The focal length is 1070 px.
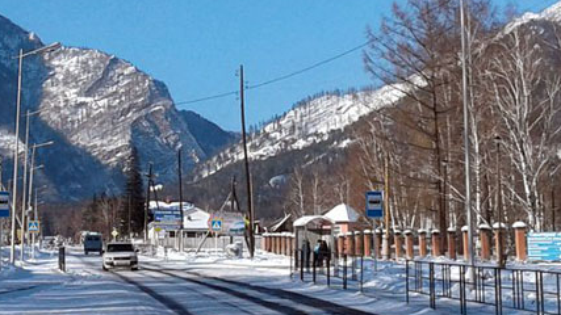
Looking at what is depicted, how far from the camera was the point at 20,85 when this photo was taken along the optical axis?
54.8m

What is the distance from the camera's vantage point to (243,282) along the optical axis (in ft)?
136

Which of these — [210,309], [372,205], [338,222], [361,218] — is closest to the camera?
[210,309]

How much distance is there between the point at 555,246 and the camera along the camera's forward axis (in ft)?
157

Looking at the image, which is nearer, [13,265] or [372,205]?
[372,205]

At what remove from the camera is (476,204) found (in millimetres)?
49130

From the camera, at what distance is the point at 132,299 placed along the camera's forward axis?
95.7 ft

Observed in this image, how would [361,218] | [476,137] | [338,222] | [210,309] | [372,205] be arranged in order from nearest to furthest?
[210,309], [372,205], [476,137], [338,222], [361,218]

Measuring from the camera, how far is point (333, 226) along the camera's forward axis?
185 ft

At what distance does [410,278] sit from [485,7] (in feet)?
70.7

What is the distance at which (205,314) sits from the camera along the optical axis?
25.1 meters

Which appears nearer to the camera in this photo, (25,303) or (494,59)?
(25,303)

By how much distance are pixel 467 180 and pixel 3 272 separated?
21.2 meters

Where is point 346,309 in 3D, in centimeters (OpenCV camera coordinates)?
(163, 378, 2726)

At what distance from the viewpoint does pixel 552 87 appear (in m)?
60.3

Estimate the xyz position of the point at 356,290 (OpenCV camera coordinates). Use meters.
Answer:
(2.37, 4.16, 34.11)

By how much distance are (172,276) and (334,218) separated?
1895cm

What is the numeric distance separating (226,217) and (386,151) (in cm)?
1294

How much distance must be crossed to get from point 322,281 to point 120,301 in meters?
12.9

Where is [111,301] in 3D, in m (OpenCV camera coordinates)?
(-4.49, 3.79, 28.46)

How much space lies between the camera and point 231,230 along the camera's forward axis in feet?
249

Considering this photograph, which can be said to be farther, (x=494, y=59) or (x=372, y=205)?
(x=494, y=59)

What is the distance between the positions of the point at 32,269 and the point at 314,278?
823 inches
